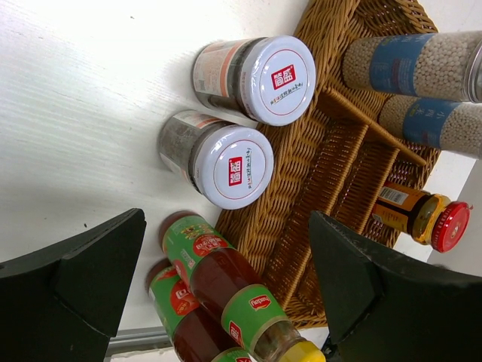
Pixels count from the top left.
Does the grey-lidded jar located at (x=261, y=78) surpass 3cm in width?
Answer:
Yes
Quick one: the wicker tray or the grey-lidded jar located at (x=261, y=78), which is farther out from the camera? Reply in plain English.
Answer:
Of the grey-lidded jar located at (x=261, y=78) and the wicker tray, the one with the larger depth is the wicker tray.
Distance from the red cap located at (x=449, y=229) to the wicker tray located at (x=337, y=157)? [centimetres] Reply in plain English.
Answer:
Measured in 3D, the distance from the wicker tray located at (x=337, y=157) to the red cap located at (x=449, y=229) is 15.1cm.
